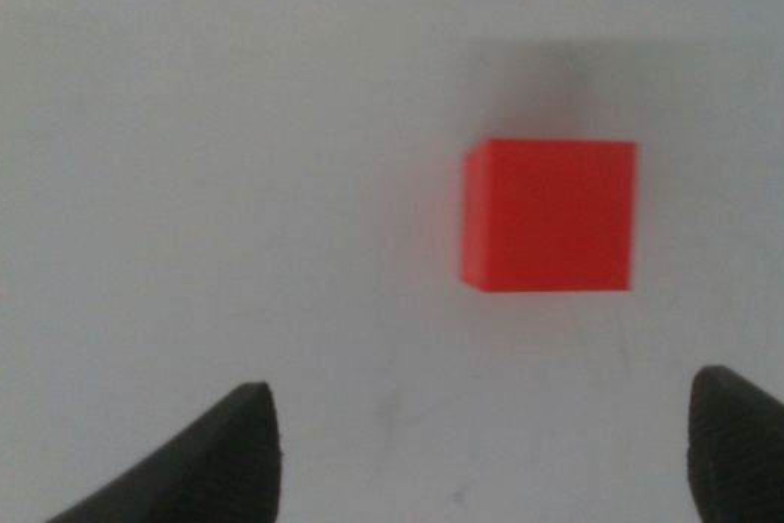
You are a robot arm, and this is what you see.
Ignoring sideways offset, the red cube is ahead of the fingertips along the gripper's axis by 4.7 inches.
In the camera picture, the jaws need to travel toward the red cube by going up.
